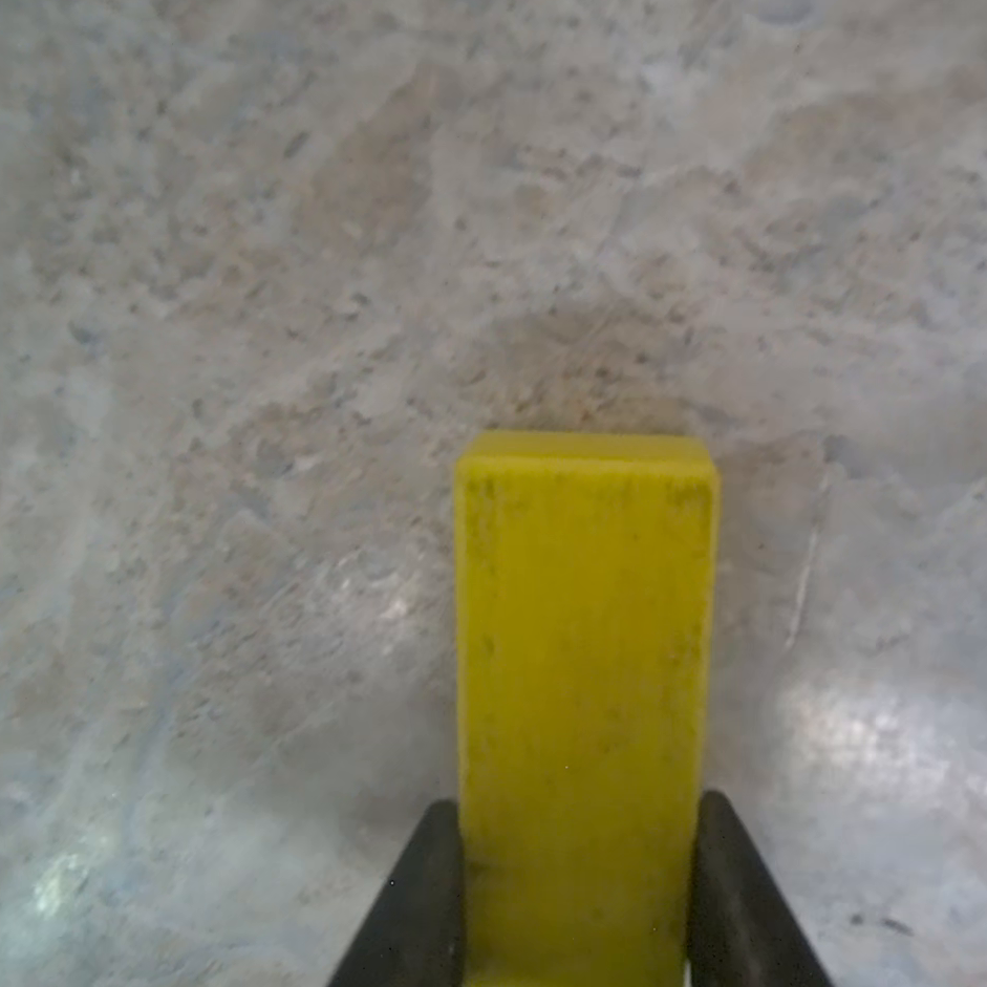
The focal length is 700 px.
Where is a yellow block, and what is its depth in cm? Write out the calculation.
Position in the image: (555, 773)
Opposite edges: (458, 726), (702, 726)
Apparent size = 702 - 458 = 244 px
True size ≈ 2.5 cm
Distance from the camera = focal length · true size / apparent size = 700 · 2.5 / 244 = 7.2 cm
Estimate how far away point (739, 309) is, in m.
0.077
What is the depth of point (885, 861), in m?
0.091
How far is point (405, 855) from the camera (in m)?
0.081
